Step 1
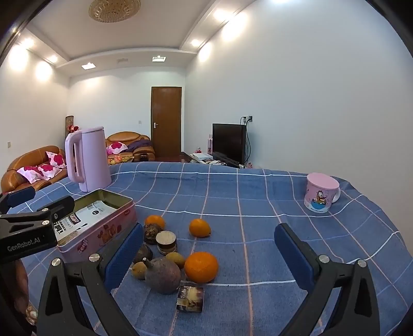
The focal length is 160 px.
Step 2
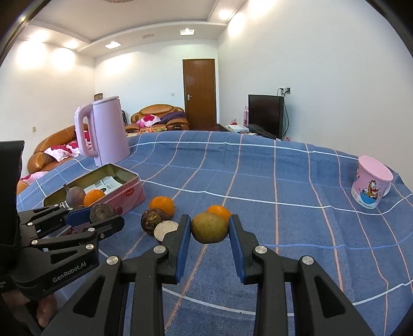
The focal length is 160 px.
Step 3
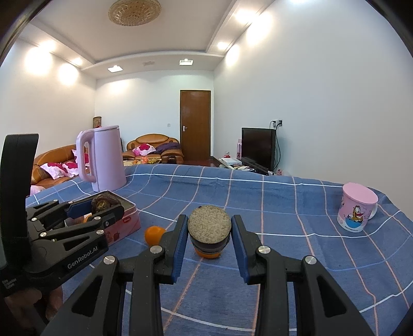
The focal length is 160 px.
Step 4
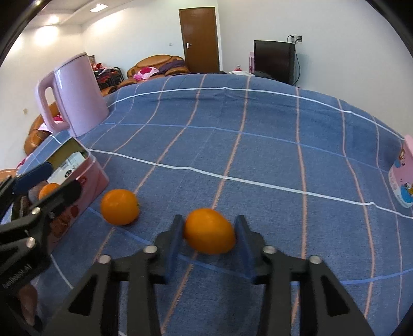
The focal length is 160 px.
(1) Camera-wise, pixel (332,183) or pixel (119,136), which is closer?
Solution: Pixel (332,183)
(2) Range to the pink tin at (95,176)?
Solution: Around 16 centimeters
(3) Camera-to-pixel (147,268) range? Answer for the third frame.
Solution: Around 6 centimeters
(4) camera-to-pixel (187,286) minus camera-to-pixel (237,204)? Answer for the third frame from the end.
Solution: Around -12 centimeters
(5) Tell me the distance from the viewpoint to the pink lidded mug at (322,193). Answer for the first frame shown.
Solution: Around 33 centimeters
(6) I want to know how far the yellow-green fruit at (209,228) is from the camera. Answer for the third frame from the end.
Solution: Around 11 centimeters
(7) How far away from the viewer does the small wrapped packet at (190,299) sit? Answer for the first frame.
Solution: Around 14 centimeters
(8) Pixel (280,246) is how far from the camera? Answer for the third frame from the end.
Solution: Around 17 centimeters
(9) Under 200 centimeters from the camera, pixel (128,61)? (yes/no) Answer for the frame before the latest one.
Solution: No
